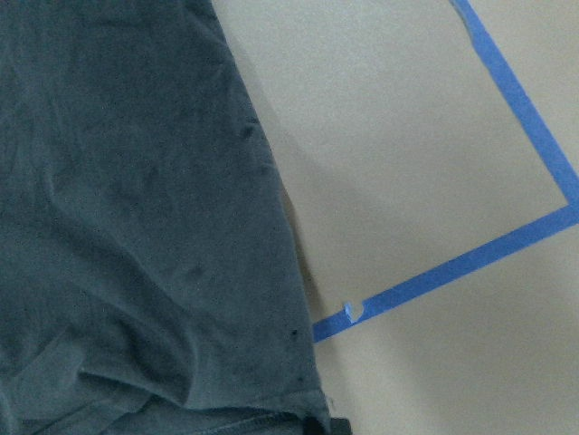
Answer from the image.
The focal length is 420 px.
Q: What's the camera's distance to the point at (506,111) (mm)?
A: 218 mm.
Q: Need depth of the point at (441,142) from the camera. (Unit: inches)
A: 8.9 in.
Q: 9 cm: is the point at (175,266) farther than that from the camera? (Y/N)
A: Y.
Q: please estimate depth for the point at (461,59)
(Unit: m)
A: 0.226 m.
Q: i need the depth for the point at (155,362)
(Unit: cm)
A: 22.7 cm.
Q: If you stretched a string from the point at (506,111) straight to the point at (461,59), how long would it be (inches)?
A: 1.5 in.
